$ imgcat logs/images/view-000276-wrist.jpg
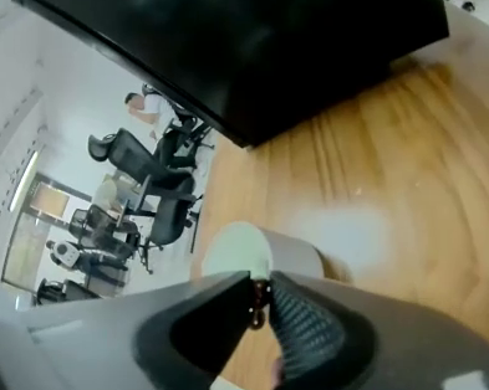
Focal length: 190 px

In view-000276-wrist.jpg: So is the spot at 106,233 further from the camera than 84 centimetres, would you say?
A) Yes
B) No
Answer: A)
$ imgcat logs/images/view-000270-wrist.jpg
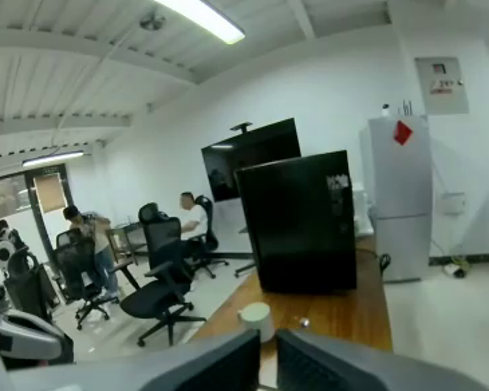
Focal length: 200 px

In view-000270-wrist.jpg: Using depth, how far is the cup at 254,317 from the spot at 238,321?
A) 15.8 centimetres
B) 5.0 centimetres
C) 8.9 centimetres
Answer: A)
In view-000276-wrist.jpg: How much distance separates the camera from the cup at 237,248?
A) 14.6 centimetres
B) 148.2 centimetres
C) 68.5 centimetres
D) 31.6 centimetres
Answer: A)
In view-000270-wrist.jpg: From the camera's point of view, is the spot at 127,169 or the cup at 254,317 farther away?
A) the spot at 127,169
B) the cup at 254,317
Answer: A)
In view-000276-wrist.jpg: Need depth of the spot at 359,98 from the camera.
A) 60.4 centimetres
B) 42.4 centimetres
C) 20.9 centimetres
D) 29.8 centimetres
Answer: C)
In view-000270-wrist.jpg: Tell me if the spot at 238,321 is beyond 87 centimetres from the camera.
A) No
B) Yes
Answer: A)
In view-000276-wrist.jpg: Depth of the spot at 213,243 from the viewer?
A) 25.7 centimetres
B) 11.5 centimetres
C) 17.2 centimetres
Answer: C)
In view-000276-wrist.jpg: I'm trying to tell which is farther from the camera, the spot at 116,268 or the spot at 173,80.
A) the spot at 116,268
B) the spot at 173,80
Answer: A)
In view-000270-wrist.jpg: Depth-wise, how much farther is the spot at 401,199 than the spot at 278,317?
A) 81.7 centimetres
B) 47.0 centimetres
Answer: A)
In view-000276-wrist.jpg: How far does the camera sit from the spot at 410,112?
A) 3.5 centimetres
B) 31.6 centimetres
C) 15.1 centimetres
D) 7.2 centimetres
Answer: C)
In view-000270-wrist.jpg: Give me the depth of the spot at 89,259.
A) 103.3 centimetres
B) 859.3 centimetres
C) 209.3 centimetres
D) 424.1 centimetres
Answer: C)
